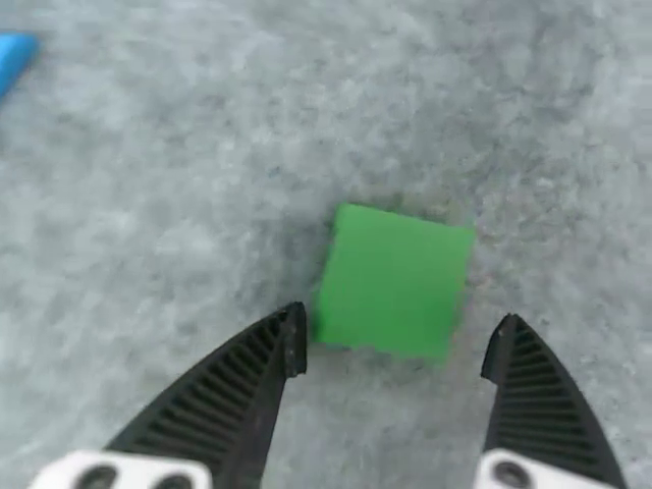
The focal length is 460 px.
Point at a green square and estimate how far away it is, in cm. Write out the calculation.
Location: (392, 282)
Edges: (325, 270), (460, 298)
Size in pixels = sqrt((460 - 325)^2 + (298 - 270)^2) = 138 px
Real size ≈ 3.8 cm
Depth = focal length * real size / size in pixels = 460 * 3.8 / 138 = 12.7 cm
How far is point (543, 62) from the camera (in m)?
0.13
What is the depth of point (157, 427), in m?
0.08
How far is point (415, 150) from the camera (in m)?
0.13
